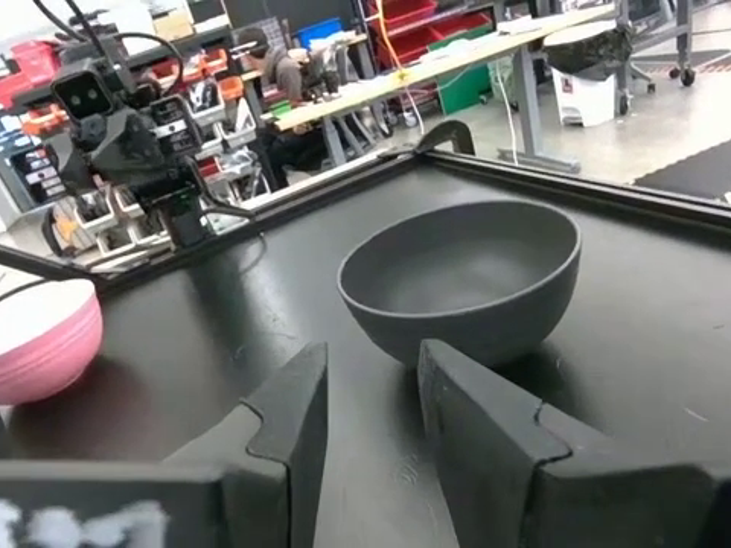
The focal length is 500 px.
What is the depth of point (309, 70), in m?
2.58
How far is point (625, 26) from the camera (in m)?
2.97
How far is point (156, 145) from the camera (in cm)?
51.0
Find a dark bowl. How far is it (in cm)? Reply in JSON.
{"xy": [460, 279], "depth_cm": 36.9}
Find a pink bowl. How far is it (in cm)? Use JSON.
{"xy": [29, 343], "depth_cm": 41.4}
